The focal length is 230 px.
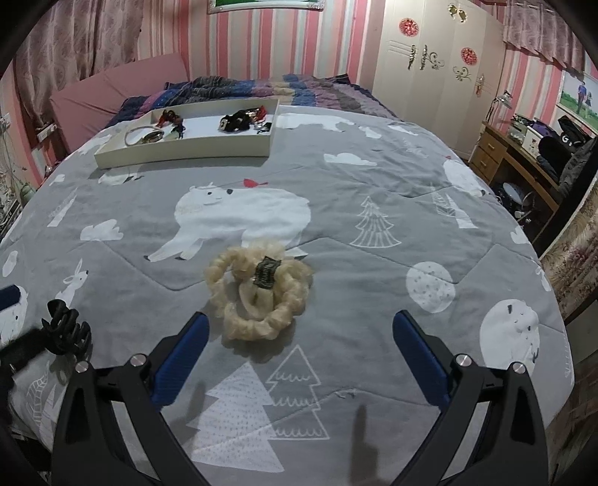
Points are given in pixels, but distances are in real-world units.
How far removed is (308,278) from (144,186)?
0.822 ft

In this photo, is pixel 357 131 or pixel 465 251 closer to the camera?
pixel 465 251

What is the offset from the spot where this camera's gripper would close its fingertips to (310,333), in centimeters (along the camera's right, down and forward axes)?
(0.6, 2.5, 2.3)

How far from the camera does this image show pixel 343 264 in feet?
0.638

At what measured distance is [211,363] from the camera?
0.427ft

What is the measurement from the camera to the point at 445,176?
33.2 cm

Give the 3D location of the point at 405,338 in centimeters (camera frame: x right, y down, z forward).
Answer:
(5.1, 4.5, 9.6)

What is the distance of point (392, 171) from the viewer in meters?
0.314

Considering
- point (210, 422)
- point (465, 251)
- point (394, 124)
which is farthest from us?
point (394, 124)

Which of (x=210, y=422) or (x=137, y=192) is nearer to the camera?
(x=210, y=422)

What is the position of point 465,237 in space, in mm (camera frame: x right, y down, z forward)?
(206, -9, 232)

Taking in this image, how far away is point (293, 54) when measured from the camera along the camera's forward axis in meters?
2.026

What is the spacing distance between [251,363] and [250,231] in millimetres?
119

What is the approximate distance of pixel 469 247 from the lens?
0.222 meters

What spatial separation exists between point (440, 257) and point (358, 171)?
0.528ft

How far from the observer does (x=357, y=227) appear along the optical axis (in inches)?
8.89

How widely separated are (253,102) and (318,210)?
0.368 metres

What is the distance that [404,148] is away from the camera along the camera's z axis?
382 millimetres

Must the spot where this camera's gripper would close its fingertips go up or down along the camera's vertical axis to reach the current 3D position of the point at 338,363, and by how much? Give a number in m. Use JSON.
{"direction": "down", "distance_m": 0.043}

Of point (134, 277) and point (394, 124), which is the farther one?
point (394, 124)

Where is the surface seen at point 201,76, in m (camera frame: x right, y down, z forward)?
(-1.258, -2.167, 2.154)

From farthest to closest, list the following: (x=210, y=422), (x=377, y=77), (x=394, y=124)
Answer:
(x=377, y=77)
(x=394, y=124)
(x=210, y=422)

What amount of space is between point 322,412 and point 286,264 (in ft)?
0.353

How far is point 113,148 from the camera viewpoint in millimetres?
311

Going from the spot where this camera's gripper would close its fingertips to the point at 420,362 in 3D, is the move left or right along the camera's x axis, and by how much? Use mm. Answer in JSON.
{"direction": "right", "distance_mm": 50}

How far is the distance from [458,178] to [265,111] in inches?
15.51

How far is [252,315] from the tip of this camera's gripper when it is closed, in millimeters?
43
